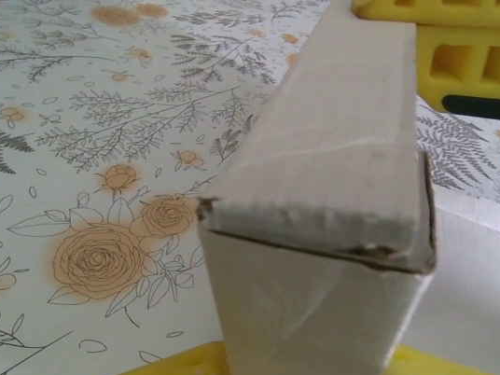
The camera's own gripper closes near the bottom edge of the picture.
<question>Gripper-to-paper box seen at (323, 186) alignment offset, please. No need to be exact.</question>
<answer>0cm to the right / 6cm up</answer>
